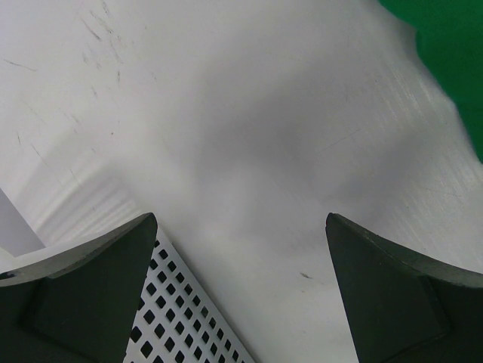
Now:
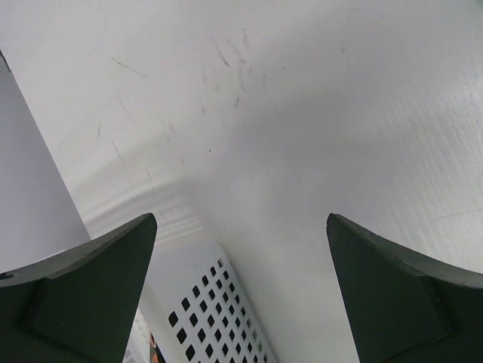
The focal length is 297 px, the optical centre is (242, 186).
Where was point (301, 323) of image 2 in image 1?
[240, 290]
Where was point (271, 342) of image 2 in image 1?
[221, 314]
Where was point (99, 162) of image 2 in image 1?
[28, 169]
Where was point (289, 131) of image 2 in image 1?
[170, 94]
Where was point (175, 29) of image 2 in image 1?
[44, 12]
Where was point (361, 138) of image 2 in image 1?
[232, 84]
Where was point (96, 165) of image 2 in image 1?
[28, 174]
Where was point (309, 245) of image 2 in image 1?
[222, 208]
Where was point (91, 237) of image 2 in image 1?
[46, 246]
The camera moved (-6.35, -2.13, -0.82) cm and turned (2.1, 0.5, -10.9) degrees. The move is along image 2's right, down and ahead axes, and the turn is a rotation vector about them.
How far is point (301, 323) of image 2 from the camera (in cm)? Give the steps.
Match in image 1: (240, 290)
Lens distortion: small
With the camera's turn undone = (240, 290) rotated by (-2.1, -0.5, 10.9) degrees = (216, 300)
Shift in x = 216 − 301 = -85 px
Pixels from centre = 216 − 242 = -26 px
Depth = (focal length × move right − pixels from centre × move ahead) / shift = (297 × (-6.35) − (-26) × (-0.82)) / (-85) = (-1885.95 − 21.32) / (-85) = -1907.27 / (-85) = 22.4 cm
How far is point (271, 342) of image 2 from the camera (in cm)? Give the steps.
Match in image 1: (221, 314)
Lens distortion: small
With the camera's turn undone = (221, 314) rotated by (-2.1, -0.5, 10.9) degrees = (193, 321)
Shift in x = 193 − 271 = -78 px
Pixels from centre = 193 − 242 = -49 px
Depth = (focal length × move right − pixels from centre × move ahead) / shift = (297 × (-6.35) − (-49) × (-0.82)) / (-78) = (-1885.95 − 40.18) / (-78) = -1926.13 / (-78) = 24.7 cm
